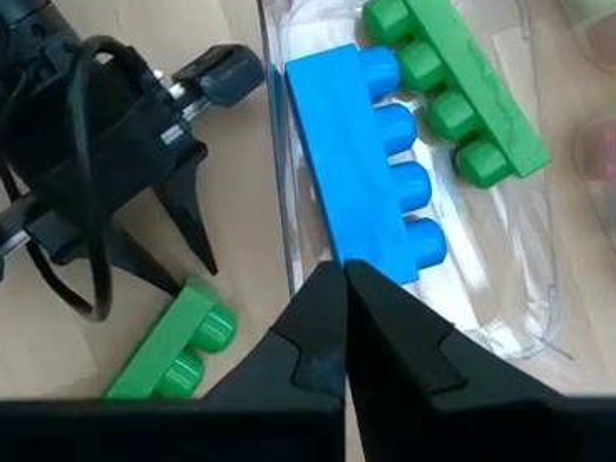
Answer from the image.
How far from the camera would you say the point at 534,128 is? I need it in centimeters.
31.6
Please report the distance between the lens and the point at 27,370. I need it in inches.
12.3
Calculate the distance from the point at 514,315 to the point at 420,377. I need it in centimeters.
28.3
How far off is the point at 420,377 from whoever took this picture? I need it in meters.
0.064
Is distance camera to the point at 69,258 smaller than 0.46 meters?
Yes.
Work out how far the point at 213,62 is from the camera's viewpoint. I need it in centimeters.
25.2
